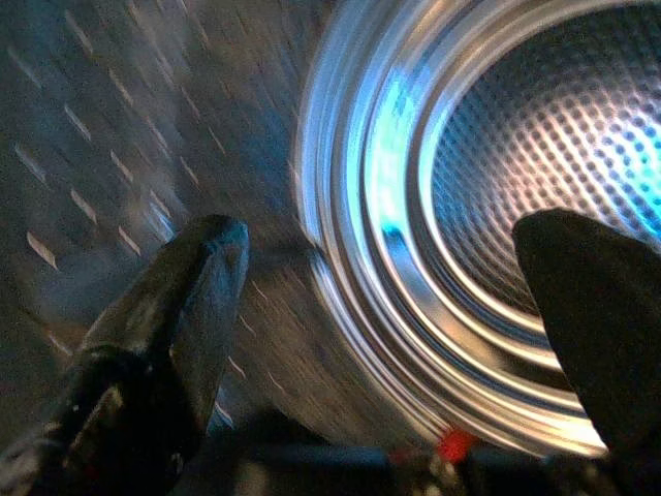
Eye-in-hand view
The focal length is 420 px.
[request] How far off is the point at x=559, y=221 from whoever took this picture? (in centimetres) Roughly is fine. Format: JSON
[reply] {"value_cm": 9}
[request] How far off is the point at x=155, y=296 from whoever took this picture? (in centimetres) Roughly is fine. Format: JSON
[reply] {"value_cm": 6}
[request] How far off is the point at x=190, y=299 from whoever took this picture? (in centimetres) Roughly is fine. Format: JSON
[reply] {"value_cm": 6}
